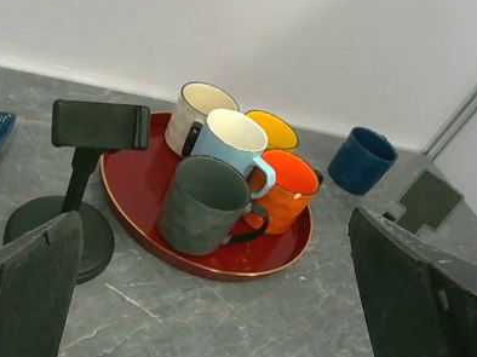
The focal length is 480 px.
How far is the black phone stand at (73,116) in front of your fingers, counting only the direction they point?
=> 7.0 in
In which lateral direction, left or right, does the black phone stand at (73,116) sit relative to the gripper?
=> Left
